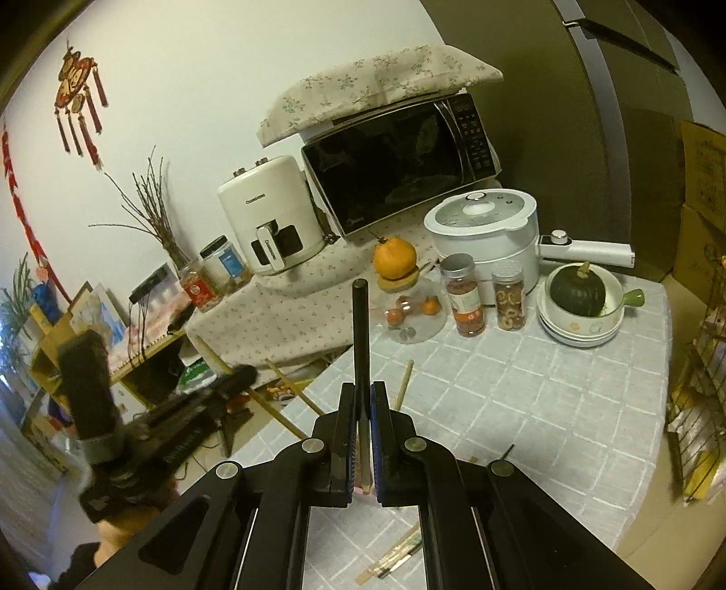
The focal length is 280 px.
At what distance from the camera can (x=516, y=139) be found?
63.1 centimetres

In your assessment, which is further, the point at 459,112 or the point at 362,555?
the point at 459,112

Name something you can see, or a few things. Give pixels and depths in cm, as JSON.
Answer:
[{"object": "white air fryer", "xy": [272, 213], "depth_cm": 63.8}]

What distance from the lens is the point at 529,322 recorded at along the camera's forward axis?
1.503 ft

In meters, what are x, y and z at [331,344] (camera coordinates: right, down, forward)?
(-0.093, 0.073, 0.789)

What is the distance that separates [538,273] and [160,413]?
65.2 centimetres

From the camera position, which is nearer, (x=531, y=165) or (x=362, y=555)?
(x=362, y=555)

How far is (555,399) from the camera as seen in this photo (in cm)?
32.9

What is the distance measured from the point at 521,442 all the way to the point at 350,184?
1.968 ft

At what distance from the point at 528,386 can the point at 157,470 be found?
45.0cm

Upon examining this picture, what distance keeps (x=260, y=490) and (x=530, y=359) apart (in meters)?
0.454

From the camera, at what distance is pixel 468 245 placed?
44.8 cm

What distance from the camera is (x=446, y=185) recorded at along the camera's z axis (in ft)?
2.021

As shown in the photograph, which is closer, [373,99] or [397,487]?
[397,487]

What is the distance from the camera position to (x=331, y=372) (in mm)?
575

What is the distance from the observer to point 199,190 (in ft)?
2.526

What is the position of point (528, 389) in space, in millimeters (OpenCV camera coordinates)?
(250, 107, 364)

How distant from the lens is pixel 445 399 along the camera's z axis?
1.378 feet
